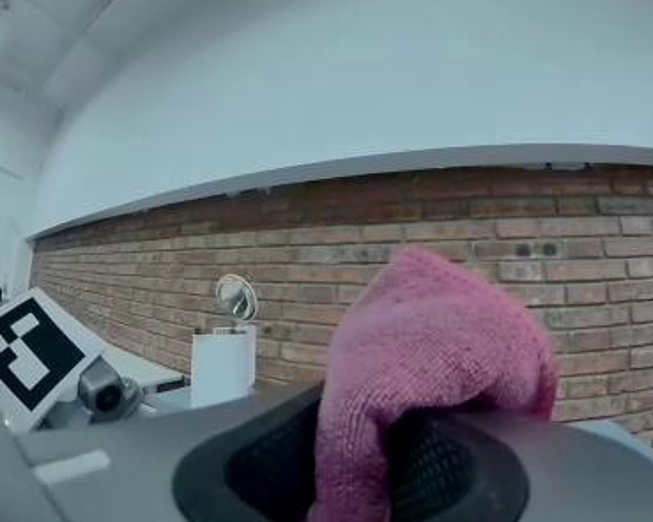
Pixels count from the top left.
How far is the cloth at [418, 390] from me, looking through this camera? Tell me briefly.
The distance from the camera to the cloth at [418, 390] is 7.2 centimetres.
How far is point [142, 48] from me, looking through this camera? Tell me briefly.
The distance from the camera to point [142, 48] is 155.0 centimetres.
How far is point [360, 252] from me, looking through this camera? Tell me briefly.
The distance from the camera to point [360, 252] is 73.8 centimetres.
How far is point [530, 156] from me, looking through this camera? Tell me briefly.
The distance from the camera to point [530, 156] is 51.4 centimetres.
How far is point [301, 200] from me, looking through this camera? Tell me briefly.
The distance from the camera to point [301, 200] is 84.5 centimetres.
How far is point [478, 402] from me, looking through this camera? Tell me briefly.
The distance from the camera to point [478, 402] is 7.2 centimetres.
